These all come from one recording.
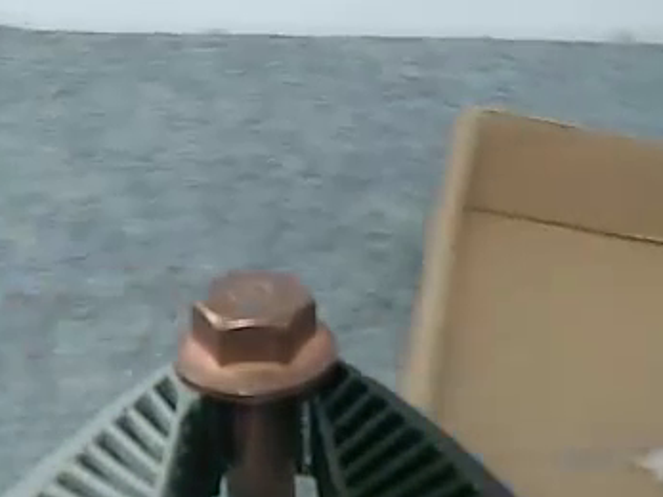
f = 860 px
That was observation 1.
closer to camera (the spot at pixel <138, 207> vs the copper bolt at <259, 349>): The copper bolt at <259, 349>
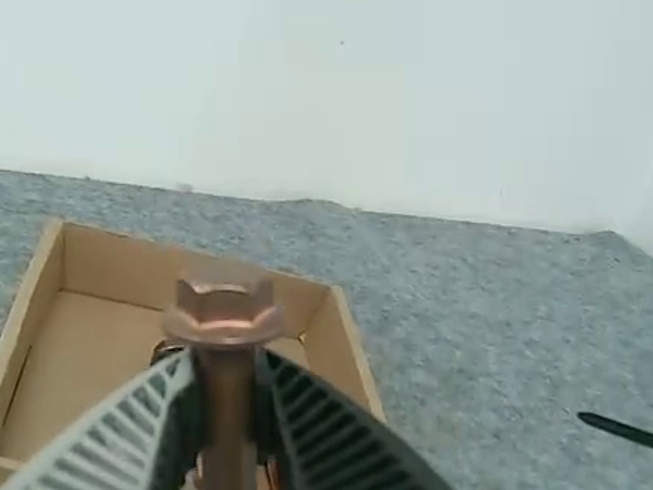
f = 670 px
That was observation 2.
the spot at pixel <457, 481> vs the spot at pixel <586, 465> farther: The spot at pixel <586, 465>
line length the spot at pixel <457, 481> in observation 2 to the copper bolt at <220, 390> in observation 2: 24 centimeters
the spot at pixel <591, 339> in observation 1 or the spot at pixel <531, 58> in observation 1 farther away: The spot at pixel <531, 58> in observation 1
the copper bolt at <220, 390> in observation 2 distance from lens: 11 centimeters
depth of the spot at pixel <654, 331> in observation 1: 31 centimeters
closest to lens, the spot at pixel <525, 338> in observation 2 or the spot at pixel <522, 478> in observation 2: The spot at pixel <522, 478> in observation 2
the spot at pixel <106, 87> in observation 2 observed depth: 46 centimeters
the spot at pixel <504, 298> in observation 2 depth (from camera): 54 centimeters
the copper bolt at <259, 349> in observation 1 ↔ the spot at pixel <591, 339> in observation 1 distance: 22 centimeters
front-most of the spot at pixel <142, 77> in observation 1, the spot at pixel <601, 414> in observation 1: The spot at pixel <601, 414> in observation 1
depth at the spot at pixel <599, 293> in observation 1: 33 centimeters
